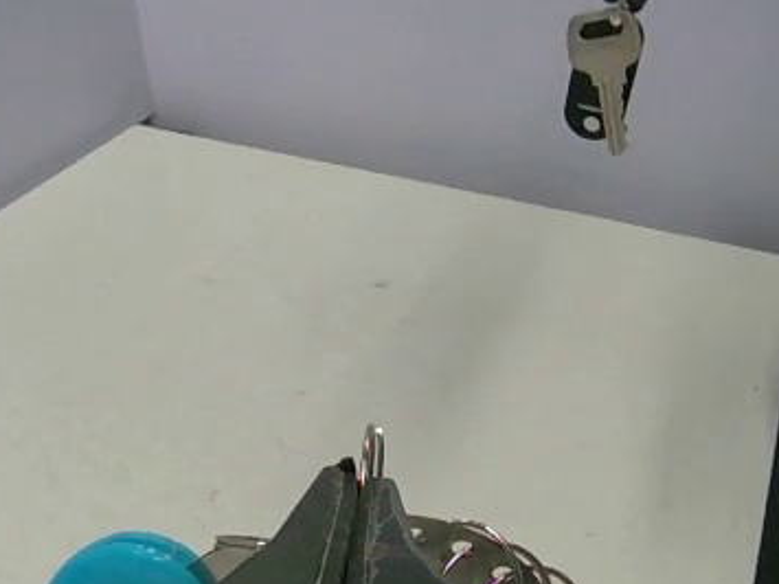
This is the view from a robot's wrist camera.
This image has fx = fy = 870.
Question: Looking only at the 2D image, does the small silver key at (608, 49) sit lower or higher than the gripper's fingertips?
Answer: higher

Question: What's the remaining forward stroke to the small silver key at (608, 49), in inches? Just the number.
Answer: 7.3

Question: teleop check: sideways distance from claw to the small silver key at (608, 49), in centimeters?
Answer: right 7.4

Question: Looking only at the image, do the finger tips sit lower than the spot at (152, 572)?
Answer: no

